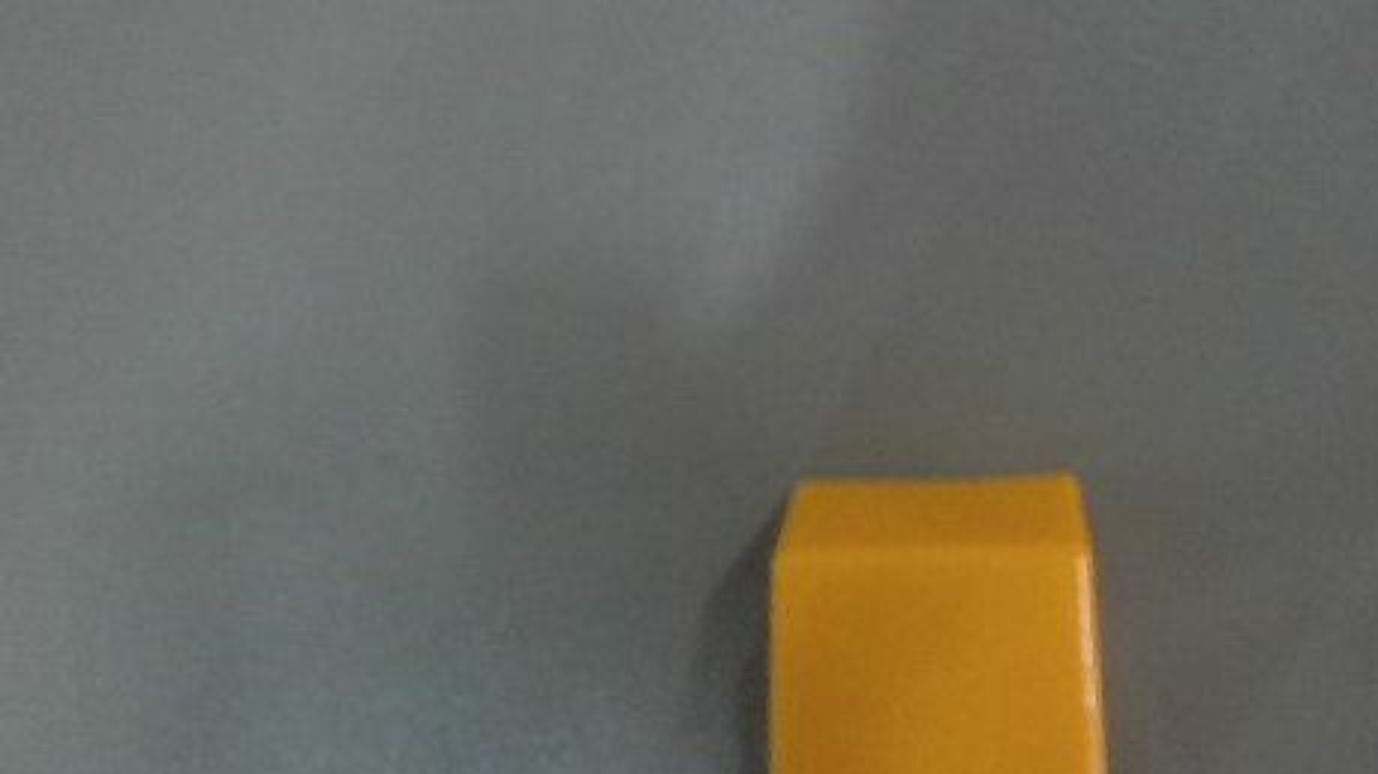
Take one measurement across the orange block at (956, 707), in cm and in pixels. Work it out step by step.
Real span ≈ 3.3 cm
Opposite edges: (764, 713), (1103, 704)
Span in pixels = √((1103 - 764)² + (713 - 704)²) = 339 px
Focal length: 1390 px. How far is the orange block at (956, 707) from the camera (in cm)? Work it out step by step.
Depth = focal length × real span / span in pixels = 1390 × 3.3 / 339 = 13.5 cm
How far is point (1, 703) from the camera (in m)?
0.168
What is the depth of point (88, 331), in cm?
15.8
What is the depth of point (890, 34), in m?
0.146
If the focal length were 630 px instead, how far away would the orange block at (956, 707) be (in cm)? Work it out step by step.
Depth = focal length × real span / span in pixels = 630 × 3.3 / 339 = 6.1 cm
